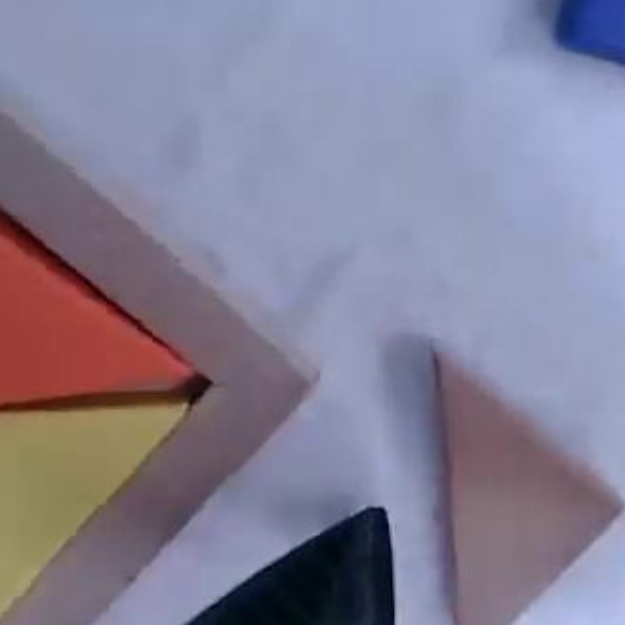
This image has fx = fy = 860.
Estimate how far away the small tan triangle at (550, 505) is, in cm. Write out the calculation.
Actual size ≈ 2.5 cm
Endpoints: (446, 512), (619, 501)
Size in pixels = √((619 − 446)² + (512 − 501)²) = 173 px
Depth = focal length × actual size / size in pixels = 860 × 2.5 / 173 = 12.4 cm
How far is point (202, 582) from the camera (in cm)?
12.6
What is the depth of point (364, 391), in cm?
11.8
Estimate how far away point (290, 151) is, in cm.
10.8
